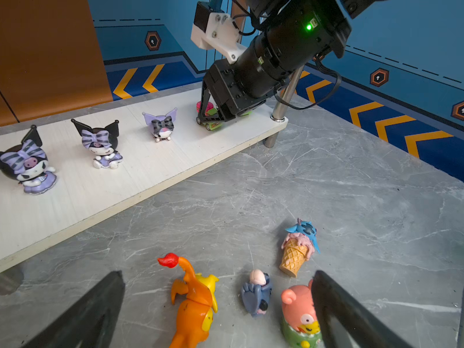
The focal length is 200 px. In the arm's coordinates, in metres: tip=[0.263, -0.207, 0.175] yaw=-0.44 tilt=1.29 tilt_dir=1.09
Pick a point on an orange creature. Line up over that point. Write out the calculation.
Orange creature: pixel (194, 317)
Spot straight below the gripper: (198, 337)
Error right in the image ≈ -0.005 m
Error up in the image ≈ 0.014 m
Image right, in the arm's axes = (cos(yaw), sin(yaw)) = (cos(-0.44), sin(-0.44)) = (0.905, -0.426)
Image up, in the arm's axes = (-sin(yaw), cos(yaw)) = (0.426, 0.905)
Move = error right × image right + error up × image up = -0.005 × (0.905, -0.426) + 0.014 × (0.426, 0.905) = (0.001, 0.015) m
Target = tip + move = (0.263, -0.207) + (0.001, 0.015) = (0.264, -0.192) m
Distance to move = √(0.001² + 0.015²) = 0.015 m
Lined up before moving (within 0.02 m)? 0.015 < 0.02, so yes
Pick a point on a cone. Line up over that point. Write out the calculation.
Cone: pixel (295, 251)
Spot straight below the gripper: (198, 337)
Error right in the image ≈ 0.122 m
Error up in the image ≈ 0.084 m
Image right, in the arm's axes = (cos(yaw), sin(yaw)) = (cos(-0.44), sin(-0.44)) = (0.905, -0.426)
Image up, in the arm's axes = (-sin(yaw), cos(yaw)) = (0.426, 0.905)
Move = error right × image right + error up × image up = 0.122 × (0.905, -0.426) + 0.084 × (0.426, 0.905) = (0.146, 0.024) m
Target = tip + move = (0.263, -0.207) + (0.146, 0.024) = (0.409, -0.183) m
Distance to move = √(0.146² + 0.024²) = 0.148 m
Lined up before moving (within 0.02 m)? 0.148 ≥ 0.02, so no
